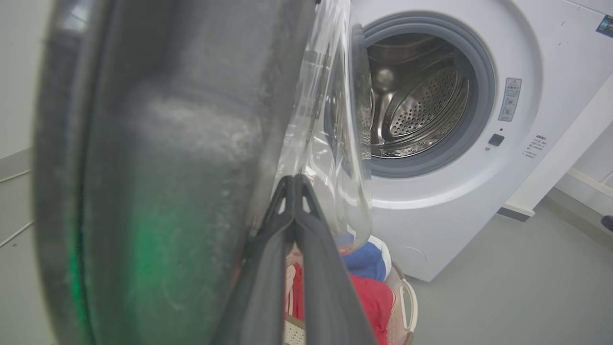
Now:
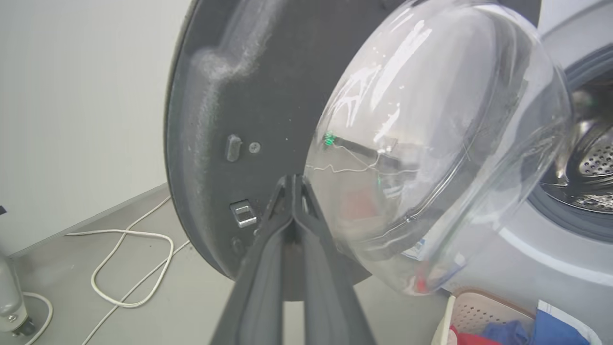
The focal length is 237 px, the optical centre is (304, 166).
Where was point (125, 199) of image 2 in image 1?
out of view
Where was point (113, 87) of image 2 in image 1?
out of view
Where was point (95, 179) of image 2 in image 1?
out of view
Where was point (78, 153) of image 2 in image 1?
out of view
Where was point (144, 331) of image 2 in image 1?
out of view
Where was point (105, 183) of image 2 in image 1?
out of view
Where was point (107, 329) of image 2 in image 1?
out of view
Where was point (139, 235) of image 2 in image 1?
out of view
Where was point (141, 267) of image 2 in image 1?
out of view
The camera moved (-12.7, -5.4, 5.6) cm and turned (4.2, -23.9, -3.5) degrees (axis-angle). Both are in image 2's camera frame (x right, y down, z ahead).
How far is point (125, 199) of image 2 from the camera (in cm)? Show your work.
Same point in image 1: out of view, so can't triangulate
Estimated depth ≈ 89.8 cm
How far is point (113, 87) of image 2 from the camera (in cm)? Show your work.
Same point in image 1: out of view, so can't triangulate
Estimated depth ≈ 72.3 cm
